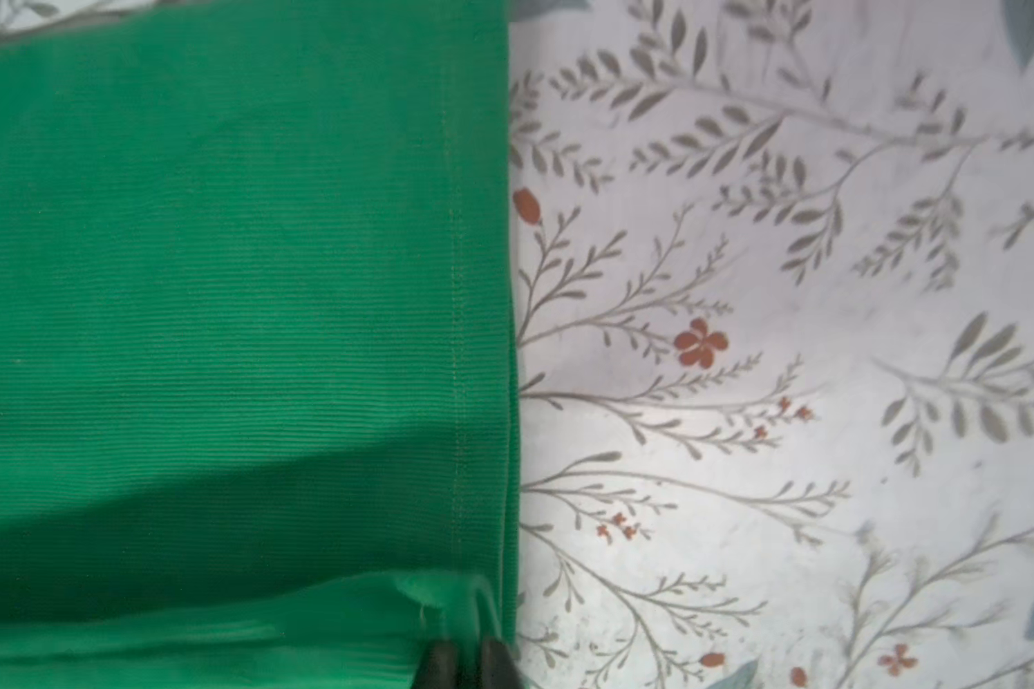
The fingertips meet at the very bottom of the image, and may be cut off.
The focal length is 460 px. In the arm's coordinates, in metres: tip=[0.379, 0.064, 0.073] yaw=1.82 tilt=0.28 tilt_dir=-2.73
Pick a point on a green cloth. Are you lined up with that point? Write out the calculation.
Green cloth: at (162, 350)
Spot straight below the gripper: (472, 530)
Offset right in the picture ~ -0.087 m
Offset up in the picture ~ 0.057 m
Picture right, in the arm's axes = (cos(yaw), sin(yaw)) = (cos(1.82), sin(1.82)) = (-0.247, 0.969)
Picture up, in the arm's axes = (-sin(yaw), cos(yaw)) = (-0.969, -0.247)
Move = offset right * picture right + offset up * picture up = -0.087 * (-0.247, 0.969) + 0.057 * (-0.969, -0.247) = (-0.034, -0.098) m
Target = tip + move = (0.379, 0.064) + (-0.034, -0.098) = (0.345, -0.034) m
Length of the move = sqrt((-0.034)**2 + (-0.098)**2) = 0.104 m
Lined up (within 0.02 m)? 0.104 >= 0.02, so no
